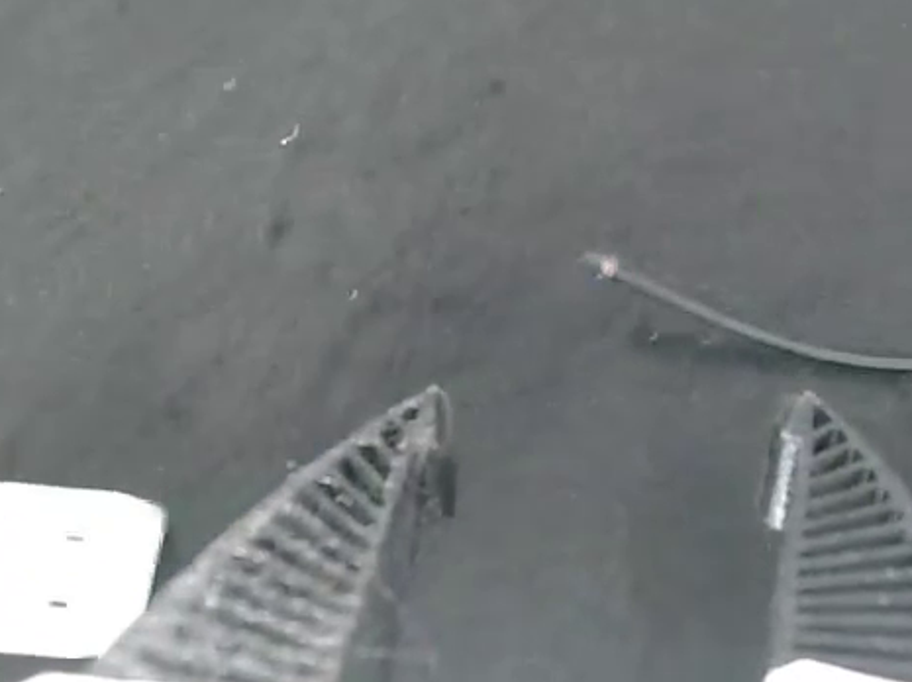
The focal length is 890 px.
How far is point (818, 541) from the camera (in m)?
0.100
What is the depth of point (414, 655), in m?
0.182
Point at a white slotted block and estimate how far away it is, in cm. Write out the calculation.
Pixel: (28, 567)
Edge pixels: (25, 656), (40, 484)
Size in pixels = sqrt((40 - 25)^2 + (656 - 484)^2) = 173 px
Actual size: about 3.3 cm
Depth = focal length * actual size / size in pixels = 890 * 3.3 / 173 = 17.0 cm
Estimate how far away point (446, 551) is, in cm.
18.9
